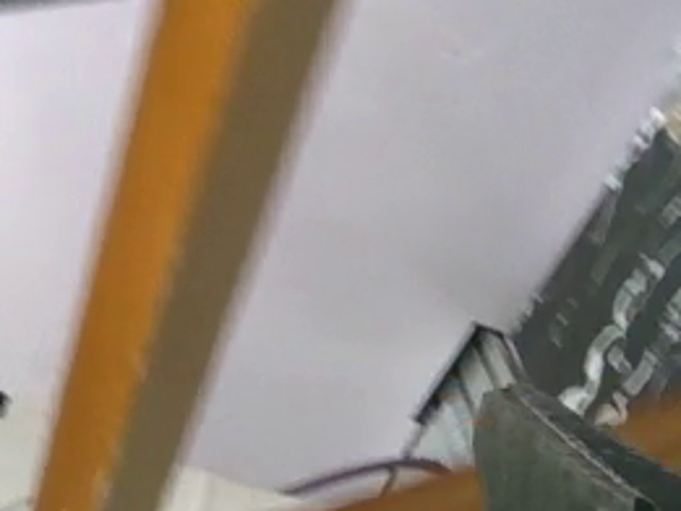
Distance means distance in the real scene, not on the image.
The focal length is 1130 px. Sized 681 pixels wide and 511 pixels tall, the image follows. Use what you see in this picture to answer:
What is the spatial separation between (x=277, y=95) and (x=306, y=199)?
2.164ft

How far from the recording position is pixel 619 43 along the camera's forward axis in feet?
2.540

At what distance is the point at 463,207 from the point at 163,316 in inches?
26.21

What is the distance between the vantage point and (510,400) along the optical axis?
0.133 m

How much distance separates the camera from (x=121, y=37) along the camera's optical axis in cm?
73.5

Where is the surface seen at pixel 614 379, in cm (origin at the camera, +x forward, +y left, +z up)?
(68.8, -16.0, -7.3)

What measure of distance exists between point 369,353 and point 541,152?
19.6 centimetres

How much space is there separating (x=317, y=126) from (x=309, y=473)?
0.292 metres

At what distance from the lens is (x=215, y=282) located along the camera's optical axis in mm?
160

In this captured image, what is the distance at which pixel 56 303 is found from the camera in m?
0.813

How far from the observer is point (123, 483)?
0.186m

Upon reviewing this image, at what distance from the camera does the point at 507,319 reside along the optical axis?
2.798ft

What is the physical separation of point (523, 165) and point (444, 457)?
220mm

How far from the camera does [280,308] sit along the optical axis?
83.7cm

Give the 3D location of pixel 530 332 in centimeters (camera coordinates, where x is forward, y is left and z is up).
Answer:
(80.4, -13.0, -5.4)

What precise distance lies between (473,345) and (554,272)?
0.096 metres

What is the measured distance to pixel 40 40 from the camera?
0.729 metres

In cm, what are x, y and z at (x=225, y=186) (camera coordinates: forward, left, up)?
(14.9, 1.6, 0.9)
